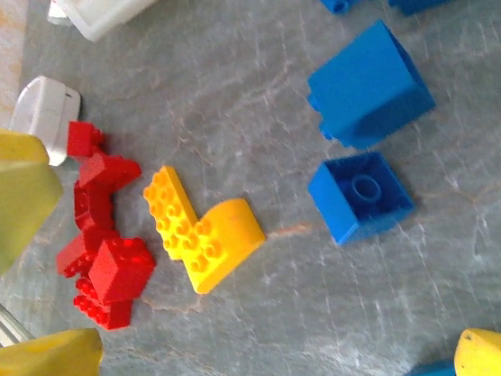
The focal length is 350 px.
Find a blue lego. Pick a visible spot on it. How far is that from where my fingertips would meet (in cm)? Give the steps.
Where the fingertips would meet: pixel (279, 346), depth ≈ 9.3 cm
Blue lego: pixel (369, 90), depth ≈ 13.9 cm
Forward = object depth − fingertip depth = 13.9 − 9.3 = 4.6 cm
Right of the fingertips ≈ 3.6 cm
Down from the fingertips ≈ -8.4 cm
Distance = √(forward² + right² + down²) = √(4.6² + 3.6² + (-8.4)²) = 10.2 cm
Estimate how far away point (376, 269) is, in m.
0.165
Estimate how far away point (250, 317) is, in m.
0.213
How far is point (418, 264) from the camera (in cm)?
15.4
